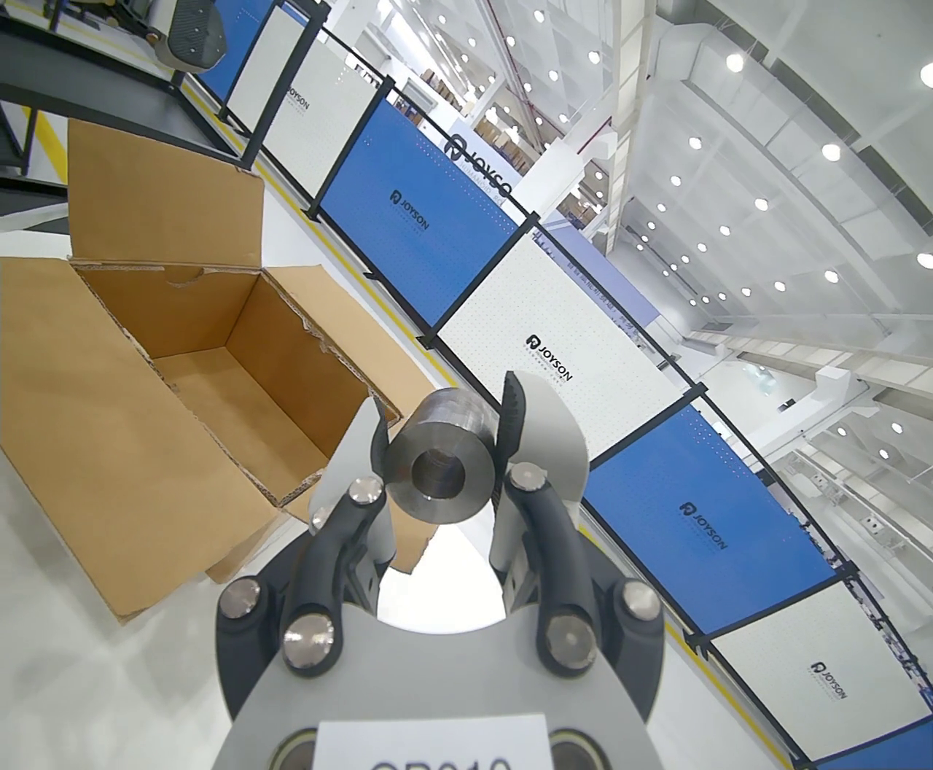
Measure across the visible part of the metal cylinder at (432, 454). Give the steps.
Physical size: about 3.4 cm
Edge pixels: (385, 453), (492, 457)
Size in the image = sqrt((492 - 385)^2 + (457 - 453)^2) = 107 px
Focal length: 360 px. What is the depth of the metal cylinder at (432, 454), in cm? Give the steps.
Depth = focal length * physical size / size in the image = 360 * 3.4 / 107 = 11.4 cm
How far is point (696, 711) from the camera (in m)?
1.81
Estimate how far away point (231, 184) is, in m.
0.41
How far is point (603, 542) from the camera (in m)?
2.34
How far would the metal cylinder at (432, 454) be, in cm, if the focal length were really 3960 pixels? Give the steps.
Depth = focal length * physical size / size in the image = 3960 * 3.4 / 107 = 125.8 cm
